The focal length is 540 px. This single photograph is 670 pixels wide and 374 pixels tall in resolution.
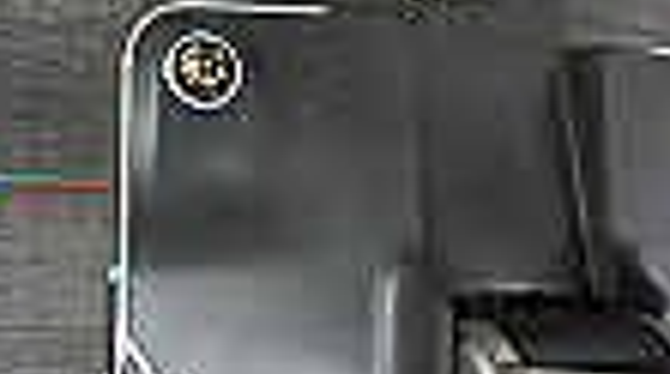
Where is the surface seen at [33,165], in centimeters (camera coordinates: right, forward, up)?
(-34.2, 60.3, 2.4)

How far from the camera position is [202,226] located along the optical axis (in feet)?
1.264

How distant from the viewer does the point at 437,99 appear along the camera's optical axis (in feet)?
1.662

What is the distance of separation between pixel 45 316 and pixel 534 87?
58.8 centimetres

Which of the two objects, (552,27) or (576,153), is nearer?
(576,153)

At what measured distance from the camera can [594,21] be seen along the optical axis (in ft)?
2.799

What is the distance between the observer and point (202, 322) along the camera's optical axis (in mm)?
376

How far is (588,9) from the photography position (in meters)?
0.850

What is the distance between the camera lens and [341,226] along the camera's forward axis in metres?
0.417

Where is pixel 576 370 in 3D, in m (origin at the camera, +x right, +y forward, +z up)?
(0.154, 0.342, -0.118)

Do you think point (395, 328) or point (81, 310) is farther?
point (81, 310)

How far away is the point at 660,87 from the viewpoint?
0.540 metres

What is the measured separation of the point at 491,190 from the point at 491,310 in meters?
0.109

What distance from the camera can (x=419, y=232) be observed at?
0.436 m

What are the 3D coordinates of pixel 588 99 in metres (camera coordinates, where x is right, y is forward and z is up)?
(0.241, 0.529, 0.083)

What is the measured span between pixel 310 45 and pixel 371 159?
101 mm

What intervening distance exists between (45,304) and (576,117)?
60.7 cm

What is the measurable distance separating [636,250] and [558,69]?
0.192 m

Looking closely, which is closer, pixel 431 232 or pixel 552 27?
pixel 431 232

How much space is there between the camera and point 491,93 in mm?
526

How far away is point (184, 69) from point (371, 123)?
14.9 centimetres
